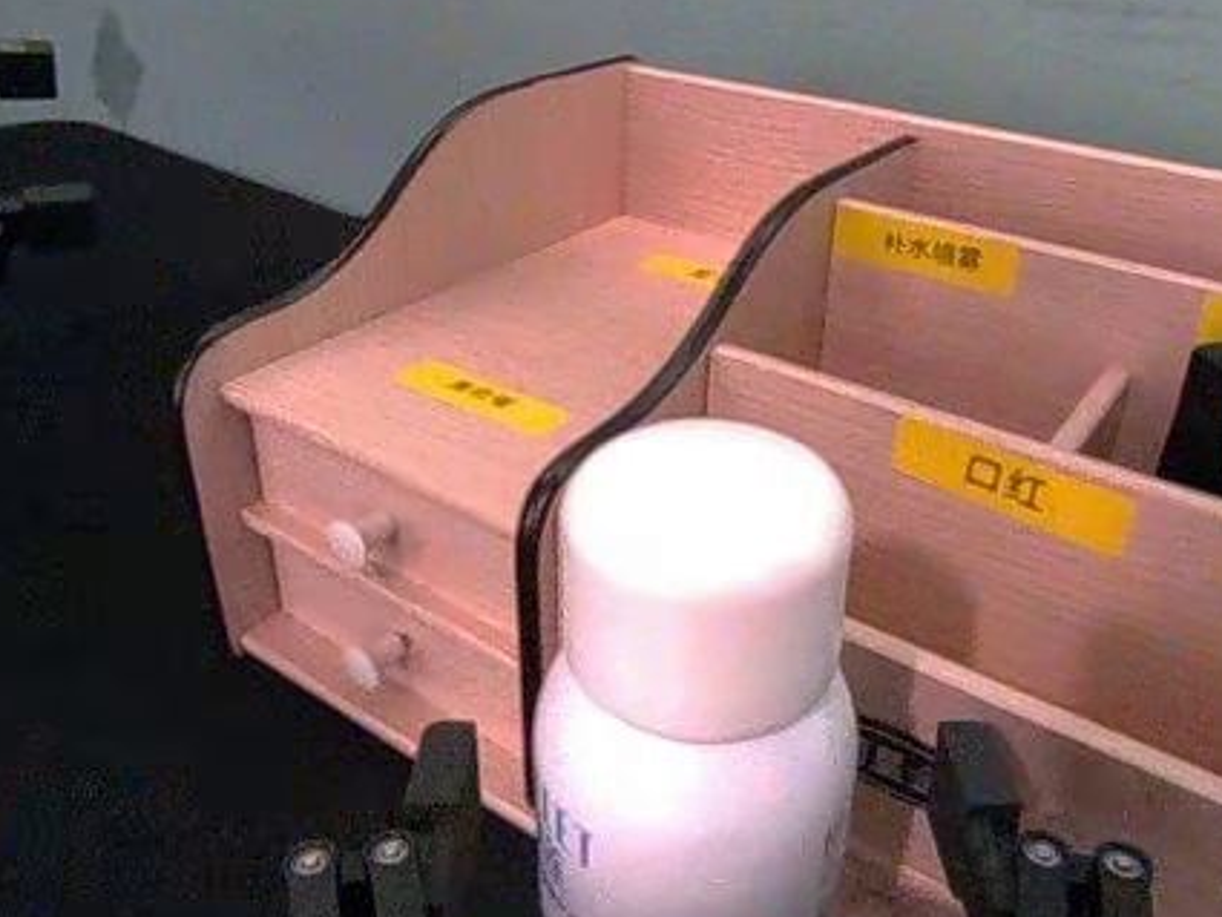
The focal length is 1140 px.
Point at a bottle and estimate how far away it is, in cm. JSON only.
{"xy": [697, 743], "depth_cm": 13.5}
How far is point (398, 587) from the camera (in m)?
0.277
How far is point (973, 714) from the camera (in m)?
0.188
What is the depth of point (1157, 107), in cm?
36.7
